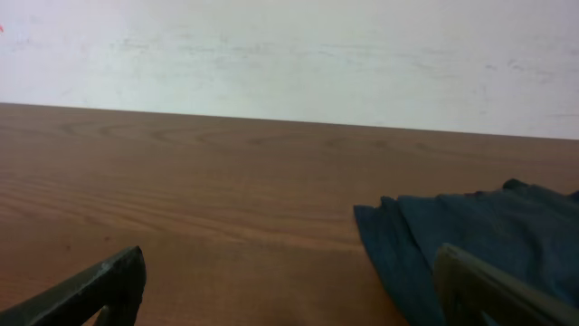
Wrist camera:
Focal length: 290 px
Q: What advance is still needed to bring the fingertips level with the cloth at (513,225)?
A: approx. 0.201 m
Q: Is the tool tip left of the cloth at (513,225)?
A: yes
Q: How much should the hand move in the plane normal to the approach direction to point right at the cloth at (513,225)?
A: 0.256 m to the right; 0.131 m down
